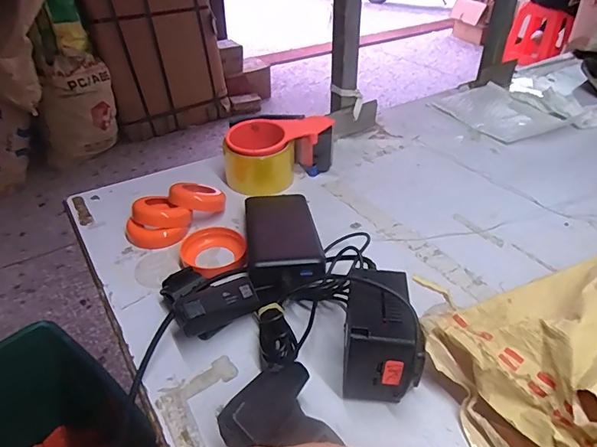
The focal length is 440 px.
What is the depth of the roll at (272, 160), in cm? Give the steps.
Edge pixels: (229, 128), (331, 127)
Real size ~ 13.4 cm
Size in the image = sqrt((331 - 229)**2 + (128 - 127)**2) = 102 px
Depth = focal length * real size / size in the image = 440 * 13.4 / 102 = 57.8 cm
